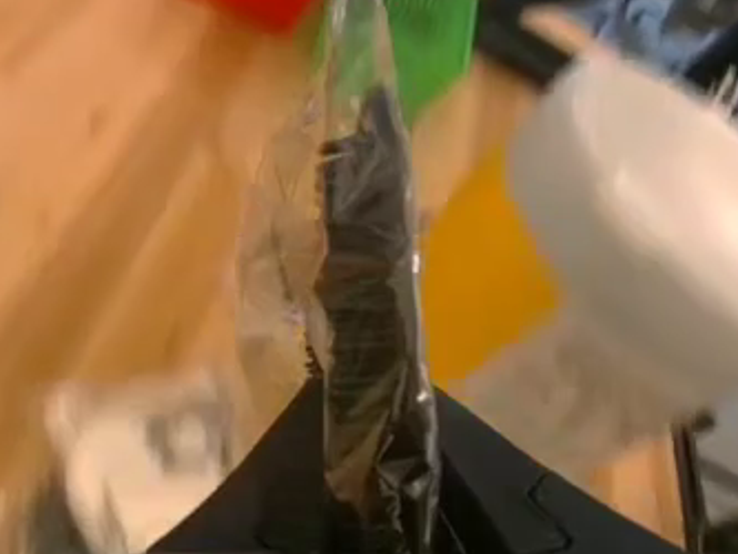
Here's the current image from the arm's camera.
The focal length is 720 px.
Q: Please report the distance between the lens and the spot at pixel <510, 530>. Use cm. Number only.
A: 6
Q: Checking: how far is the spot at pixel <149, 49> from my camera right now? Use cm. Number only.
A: 45
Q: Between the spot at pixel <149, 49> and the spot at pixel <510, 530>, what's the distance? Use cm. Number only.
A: 45
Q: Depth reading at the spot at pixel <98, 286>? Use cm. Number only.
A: 34
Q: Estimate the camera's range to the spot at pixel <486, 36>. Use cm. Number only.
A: 67
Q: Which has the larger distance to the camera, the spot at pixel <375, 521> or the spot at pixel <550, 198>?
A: spot at pixel <550, 198>
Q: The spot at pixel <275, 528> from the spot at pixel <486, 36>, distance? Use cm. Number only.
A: 67
